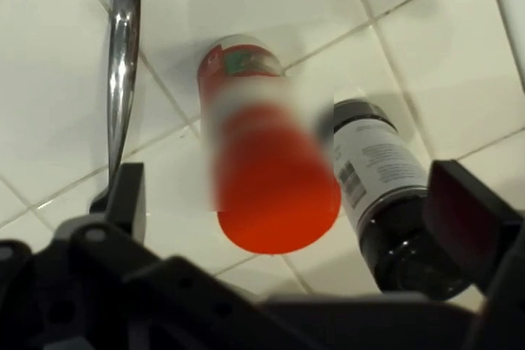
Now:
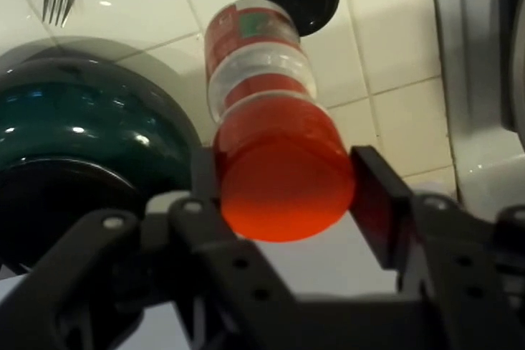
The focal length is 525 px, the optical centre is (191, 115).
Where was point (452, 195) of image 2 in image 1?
out of view
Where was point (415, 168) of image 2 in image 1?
out of view
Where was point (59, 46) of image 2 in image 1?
hidden
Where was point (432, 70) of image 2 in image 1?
out of view
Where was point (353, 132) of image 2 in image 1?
hidden
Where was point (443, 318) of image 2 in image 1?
on the gripper
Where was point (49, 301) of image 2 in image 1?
on the gripper
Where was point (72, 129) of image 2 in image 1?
out of view
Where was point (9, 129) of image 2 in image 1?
out of view
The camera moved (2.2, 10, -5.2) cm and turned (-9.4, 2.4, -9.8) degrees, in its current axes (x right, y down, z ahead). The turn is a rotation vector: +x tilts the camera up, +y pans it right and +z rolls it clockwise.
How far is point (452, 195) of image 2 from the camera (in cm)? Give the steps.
Same point in image 1: out of view, so can't triangulate
Depth: about 52.7 cm
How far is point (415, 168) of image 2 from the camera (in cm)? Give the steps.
Same point in image 1: out of view, so can't triangulate
Depth: about 50.3 cm
